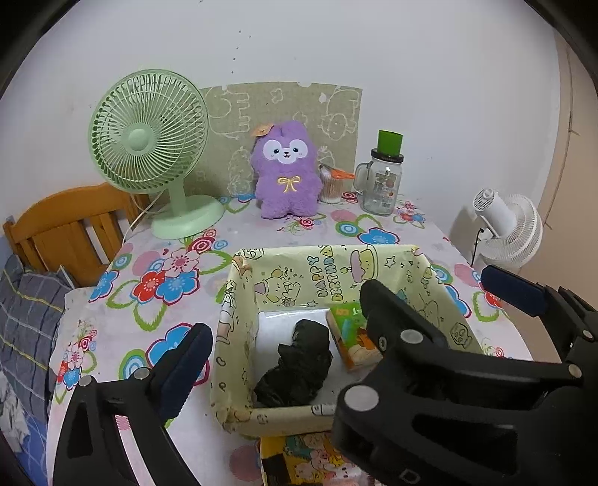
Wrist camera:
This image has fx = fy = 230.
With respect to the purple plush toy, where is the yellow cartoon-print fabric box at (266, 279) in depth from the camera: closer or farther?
closer
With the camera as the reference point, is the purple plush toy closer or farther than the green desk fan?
farther
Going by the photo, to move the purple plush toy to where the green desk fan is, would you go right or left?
left
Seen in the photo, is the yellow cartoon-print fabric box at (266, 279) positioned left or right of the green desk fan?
right
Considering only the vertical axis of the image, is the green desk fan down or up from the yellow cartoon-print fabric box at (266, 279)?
up
